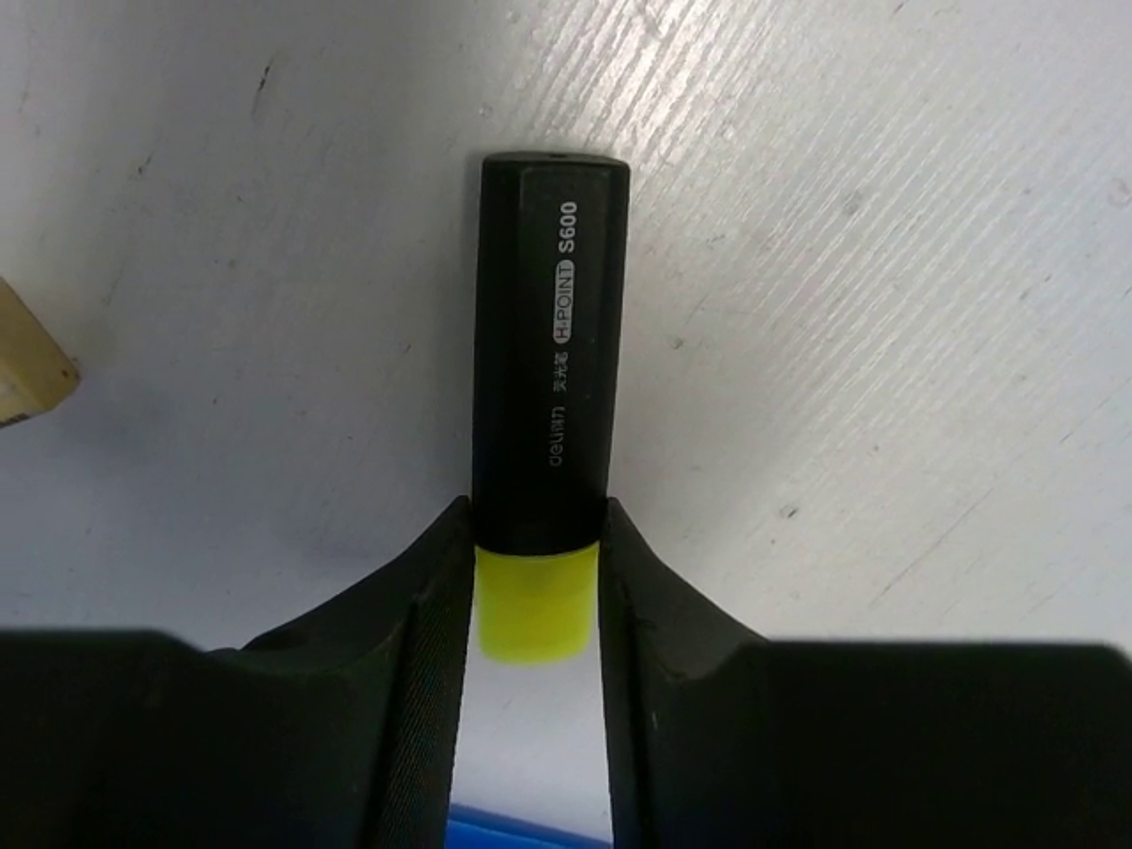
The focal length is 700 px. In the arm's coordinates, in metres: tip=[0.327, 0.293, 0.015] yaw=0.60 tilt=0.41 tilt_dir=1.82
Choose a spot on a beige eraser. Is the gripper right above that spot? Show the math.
Beige eraser: pixel (38, 372)
Where the gripper would land: (537, 512)
Gap right in the image: about -0.084 m
Gap up in the image: about 0.040 m
Image right, in the arm's axes = (cos(yaw), sin(yaw)) = (cos(0.60), sin(0.60)) = (0.825, 0.565)
Image up, in the arm's axes = (-sin(yaw), cos(yaw)) = (-0.565, 0.825)
Move = gap right * image right + gap up * image up = -0.084 * (0.825, 0.565) + 0.040 * (-0.565, 0.825) = (-0.092, -0.014) m
New position = tip + move = (0.327, 0.293) + (-0.092, -0.014) = (0.235, 0.279) m
Length of the move = sqrt((-0.092)^2 + (-0.014)^2) = 0.093 m
Lined up (within 0.02 m)? 0.093 >= 0.02, so no
